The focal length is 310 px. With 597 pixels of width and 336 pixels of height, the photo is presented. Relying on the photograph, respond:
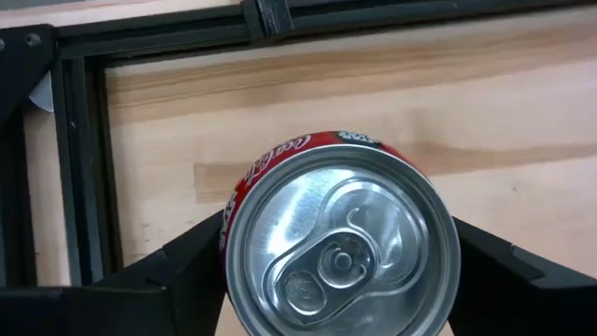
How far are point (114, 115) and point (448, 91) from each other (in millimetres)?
214

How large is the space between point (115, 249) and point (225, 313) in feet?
0.25

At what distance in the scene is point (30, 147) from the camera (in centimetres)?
18.6

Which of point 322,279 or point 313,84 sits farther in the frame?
point 313,84

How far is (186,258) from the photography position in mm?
69

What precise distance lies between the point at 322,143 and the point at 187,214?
142mm

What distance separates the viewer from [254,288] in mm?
72

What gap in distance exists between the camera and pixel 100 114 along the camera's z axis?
7.50 inches

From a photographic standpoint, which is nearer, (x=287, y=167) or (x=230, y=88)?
(x=287, y=167)

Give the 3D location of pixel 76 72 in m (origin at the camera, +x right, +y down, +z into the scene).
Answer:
(-0.133, -0.057, 0.183)

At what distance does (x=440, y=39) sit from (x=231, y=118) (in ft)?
0.47

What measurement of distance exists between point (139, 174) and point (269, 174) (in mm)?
152

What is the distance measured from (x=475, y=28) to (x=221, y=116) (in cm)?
17.2

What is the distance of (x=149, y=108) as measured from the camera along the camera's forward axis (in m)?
0.20

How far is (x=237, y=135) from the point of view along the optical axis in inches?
7.65

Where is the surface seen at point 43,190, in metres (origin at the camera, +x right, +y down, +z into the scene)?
(-0.155, 0.014, 0.185)

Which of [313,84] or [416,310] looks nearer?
[416,310]

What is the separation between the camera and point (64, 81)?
182 mm

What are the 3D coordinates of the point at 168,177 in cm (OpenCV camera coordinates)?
(-8.2, 0.6, 19.3)

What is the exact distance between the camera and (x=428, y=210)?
75mm

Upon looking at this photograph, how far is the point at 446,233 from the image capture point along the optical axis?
2.90 inches
